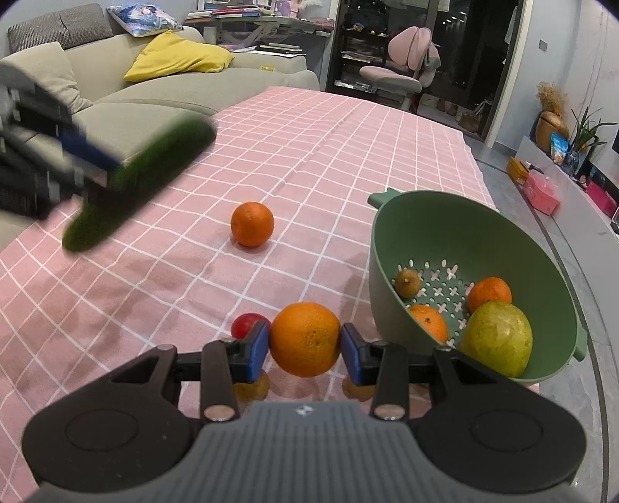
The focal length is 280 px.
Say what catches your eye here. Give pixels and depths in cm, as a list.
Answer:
- green colander (391, 247): 25.2 cm

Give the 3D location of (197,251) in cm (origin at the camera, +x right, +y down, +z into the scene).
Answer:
(-10.4, -1.0, 27.1)

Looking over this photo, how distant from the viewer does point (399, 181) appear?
0.431 meters

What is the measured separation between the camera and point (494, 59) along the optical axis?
2177 mm

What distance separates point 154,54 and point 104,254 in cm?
118.8

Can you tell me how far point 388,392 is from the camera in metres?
0.066

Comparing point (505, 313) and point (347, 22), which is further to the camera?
point (347, 22)

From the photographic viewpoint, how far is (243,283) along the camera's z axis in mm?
251

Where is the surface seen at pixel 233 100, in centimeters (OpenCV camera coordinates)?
(-20.7, -47.4, 74.2)

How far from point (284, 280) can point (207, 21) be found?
189.2 centimetres

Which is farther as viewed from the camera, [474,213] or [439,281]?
[439,281]

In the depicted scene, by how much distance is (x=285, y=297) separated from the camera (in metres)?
0.245

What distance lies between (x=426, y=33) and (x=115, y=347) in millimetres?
2313

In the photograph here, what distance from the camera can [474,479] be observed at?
0.033 m

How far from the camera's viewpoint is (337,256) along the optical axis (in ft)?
0.944

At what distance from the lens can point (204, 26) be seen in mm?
1314

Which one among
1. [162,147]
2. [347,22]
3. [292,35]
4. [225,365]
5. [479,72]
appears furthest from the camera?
[479,72]

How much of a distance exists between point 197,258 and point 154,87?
900 millimetres
